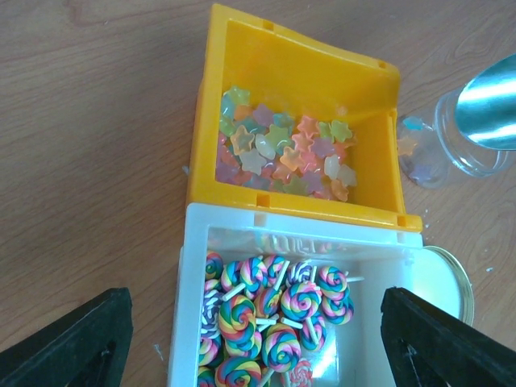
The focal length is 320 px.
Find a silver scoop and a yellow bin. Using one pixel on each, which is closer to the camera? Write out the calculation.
Silver scoop: at (486, 102), depth ≈ 18.1 cm
Yellow bin: at (300, 76), depth ≈ 22.5 cm
Compare the depths: 18.1 < 22.5
Closer to the camera: silver scoop
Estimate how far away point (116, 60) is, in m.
0.230
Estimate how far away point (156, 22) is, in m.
0.251
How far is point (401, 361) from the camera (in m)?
0.083
